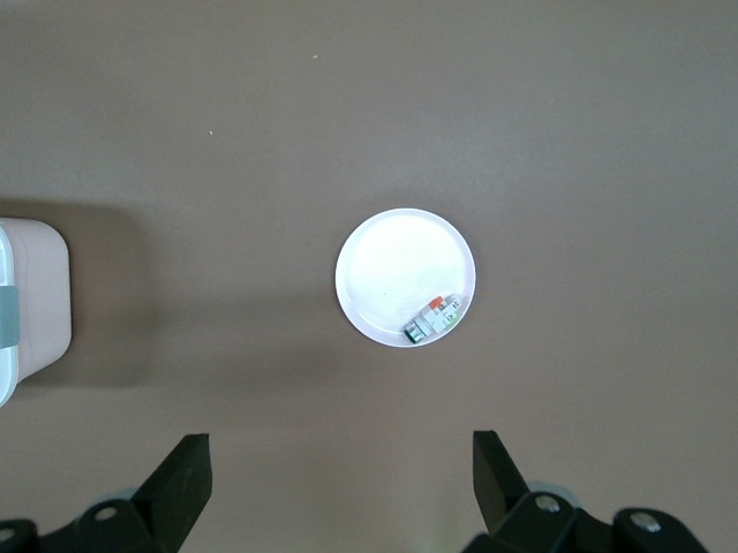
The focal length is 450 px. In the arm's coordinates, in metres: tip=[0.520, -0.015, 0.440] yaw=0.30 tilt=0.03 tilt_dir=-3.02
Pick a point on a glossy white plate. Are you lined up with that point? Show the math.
Glossy white plate: pixel (385, 277)
Going straight down, the gripper lands at: (370, 286)
Offset right in the image ≈ 0.022 m
Offset up in the image ≈ 0.012 m
Image right, in the arm's axes = (cos(yaw), sin(yaw)) = (cos(0.30), sin(0.30)) = (0.955, 0.296)
Image up, in the arm's axes = (-sin(yaw), cos(yaw)) = (-0.296, 0.955)
Move = offset right × image right + offset up × image up = 0.022 × (0.955, 0.296) + 0.012 × (-0.296, 0.955) = (0.017, 0.018) m
Goal = tip + move = (0.520, -0.015) + (0.017, 0.018) = (0.537, 0.003) m
Distance to move = √(0.017² + 0.018²) = 0.025 m
Lined up (within 0.02 m)? 0.025 ≥ 0.02, so no
